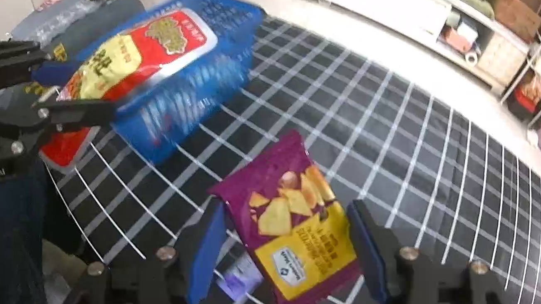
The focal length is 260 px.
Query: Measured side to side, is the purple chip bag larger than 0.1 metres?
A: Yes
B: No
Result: B
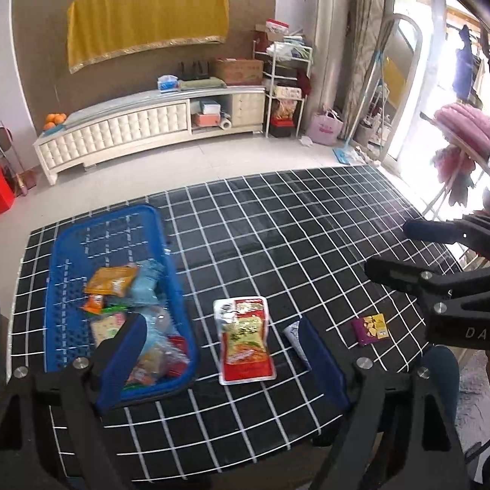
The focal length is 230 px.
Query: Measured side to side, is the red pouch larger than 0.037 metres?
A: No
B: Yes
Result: B
